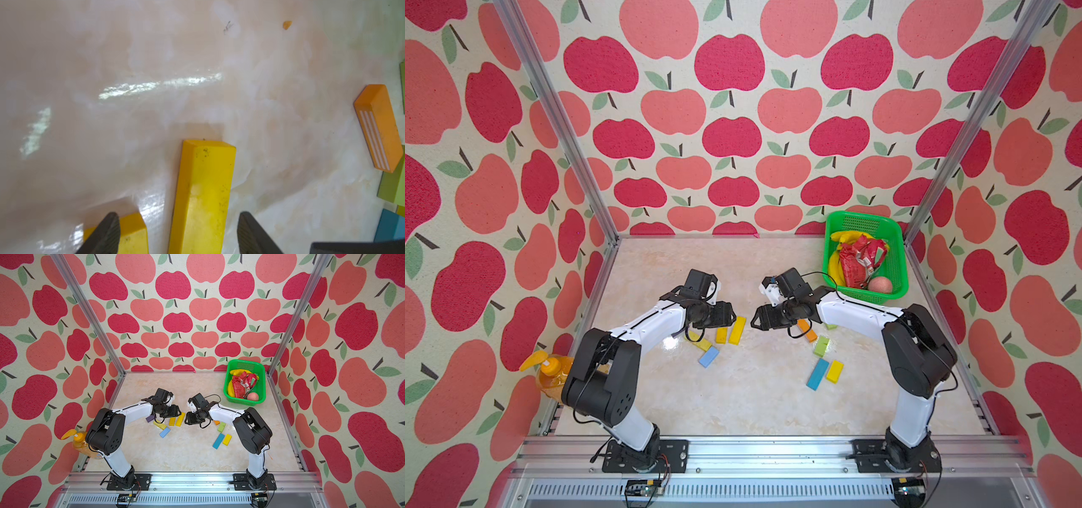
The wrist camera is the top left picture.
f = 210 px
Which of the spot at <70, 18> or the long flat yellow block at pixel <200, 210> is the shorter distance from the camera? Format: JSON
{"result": "spot at <70, 18>"}
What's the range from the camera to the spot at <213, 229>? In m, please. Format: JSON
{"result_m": 0.130}
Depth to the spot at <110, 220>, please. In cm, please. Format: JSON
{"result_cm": 8.7}
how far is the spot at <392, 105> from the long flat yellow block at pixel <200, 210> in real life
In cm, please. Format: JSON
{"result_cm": 25.6}
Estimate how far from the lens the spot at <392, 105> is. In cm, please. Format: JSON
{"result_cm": 25.1}
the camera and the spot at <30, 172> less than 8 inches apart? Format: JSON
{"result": true}
